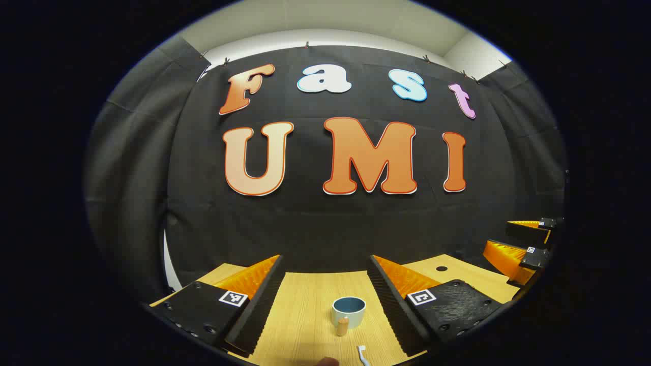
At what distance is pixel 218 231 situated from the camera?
656 mm

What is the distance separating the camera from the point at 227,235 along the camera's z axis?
657 mm

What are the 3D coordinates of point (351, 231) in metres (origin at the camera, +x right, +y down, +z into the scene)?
(0.113, 0.220, 0.659)

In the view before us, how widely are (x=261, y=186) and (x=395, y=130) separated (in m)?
0.65

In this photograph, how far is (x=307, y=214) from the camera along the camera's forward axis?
65.6 cm

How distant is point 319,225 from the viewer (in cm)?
65.8

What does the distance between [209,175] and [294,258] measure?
608mm

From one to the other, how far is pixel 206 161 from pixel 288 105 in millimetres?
508

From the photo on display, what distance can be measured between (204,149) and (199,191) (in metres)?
0.24

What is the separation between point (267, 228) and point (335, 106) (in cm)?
68.5

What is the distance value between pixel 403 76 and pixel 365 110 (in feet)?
1.41

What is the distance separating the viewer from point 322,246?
2.162 feet

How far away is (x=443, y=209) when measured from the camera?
25.12 inches

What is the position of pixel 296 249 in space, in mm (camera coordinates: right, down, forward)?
(-124, 318, 660)

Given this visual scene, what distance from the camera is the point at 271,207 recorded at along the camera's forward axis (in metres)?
0.66

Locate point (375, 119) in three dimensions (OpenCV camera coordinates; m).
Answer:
(0.229, -0.343, 0.656)

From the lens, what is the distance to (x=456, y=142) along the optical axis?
0.61 m

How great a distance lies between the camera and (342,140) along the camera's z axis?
2.097 ft
